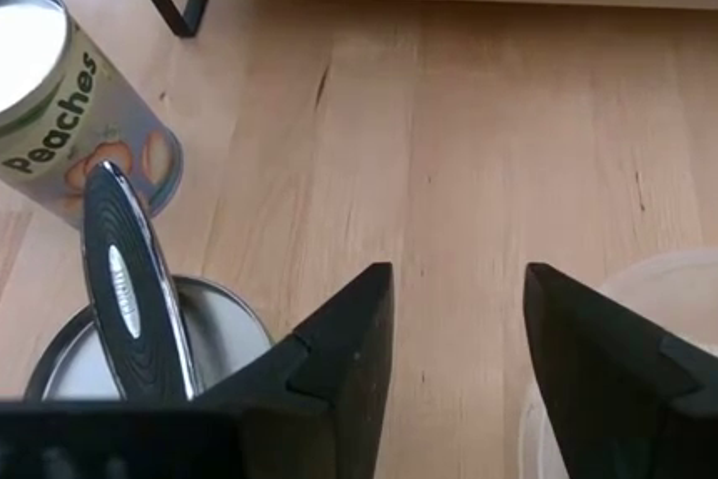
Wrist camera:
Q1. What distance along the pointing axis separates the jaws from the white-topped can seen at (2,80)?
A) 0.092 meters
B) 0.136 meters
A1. A

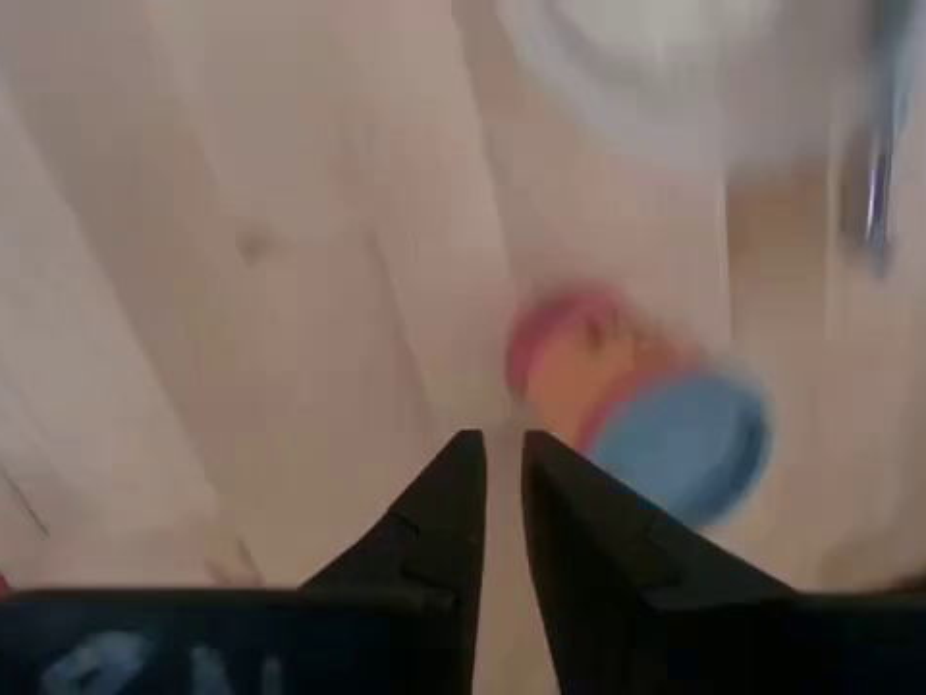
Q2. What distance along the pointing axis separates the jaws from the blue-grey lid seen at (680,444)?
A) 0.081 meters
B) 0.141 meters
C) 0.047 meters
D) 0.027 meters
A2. A

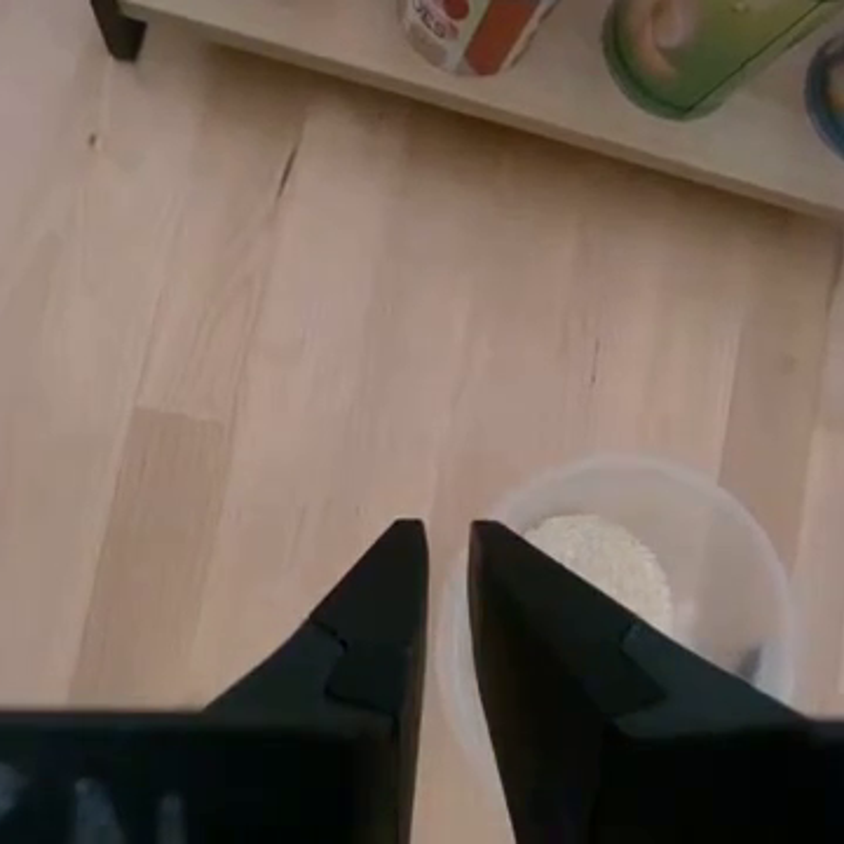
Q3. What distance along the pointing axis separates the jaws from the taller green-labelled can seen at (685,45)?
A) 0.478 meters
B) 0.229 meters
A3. B

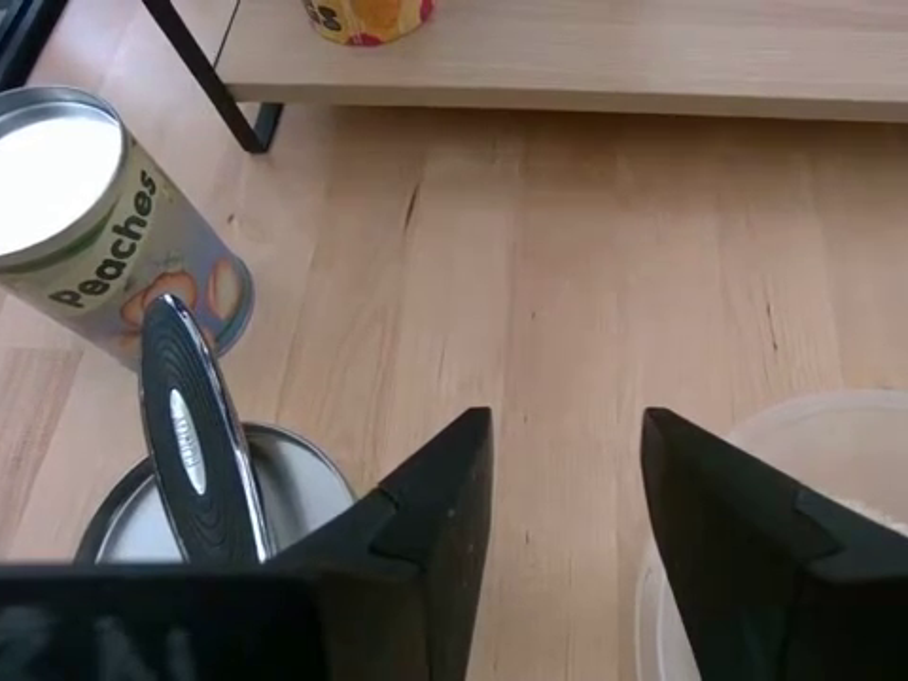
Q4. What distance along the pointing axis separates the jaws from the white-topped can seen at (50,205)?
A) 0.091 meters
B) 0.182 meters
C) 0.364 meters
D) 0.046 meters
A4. A

